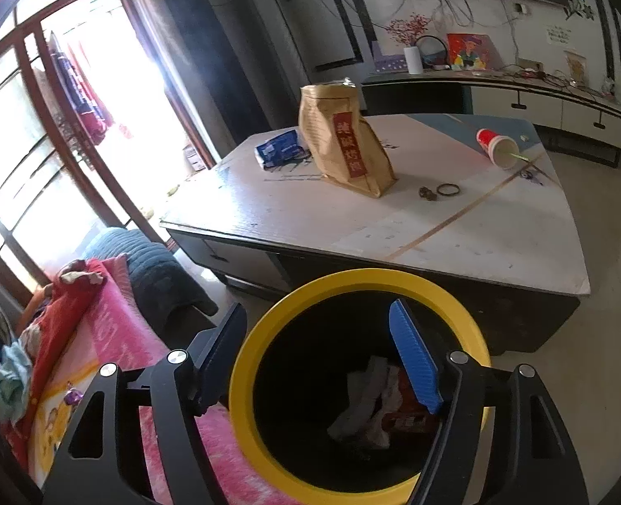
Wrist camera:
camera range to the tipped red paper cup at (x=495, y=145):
16.5 in.
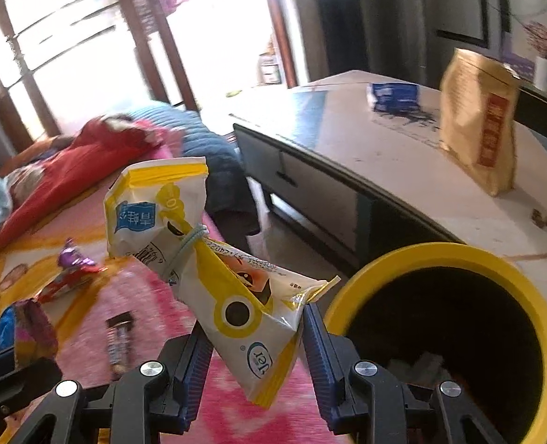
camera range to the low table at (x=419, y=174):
20.8 in.
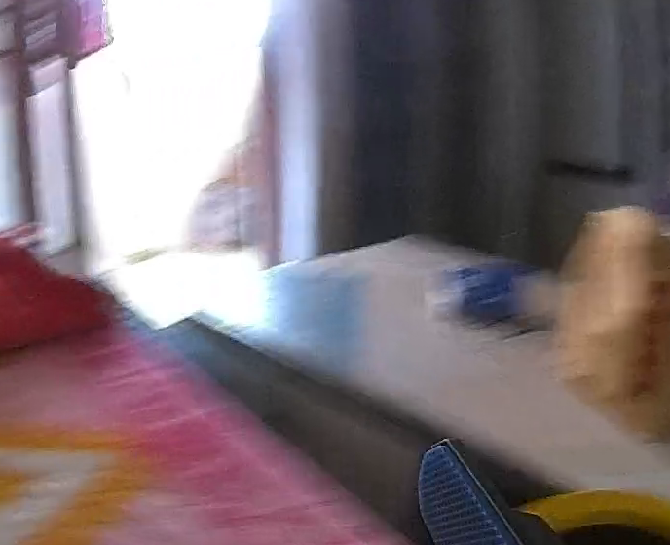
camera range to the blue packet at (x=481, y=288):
42.0 in.
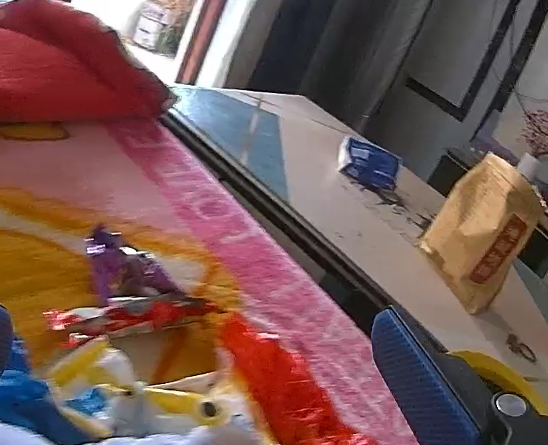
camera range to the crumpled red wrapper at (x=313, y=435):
7.8 in.
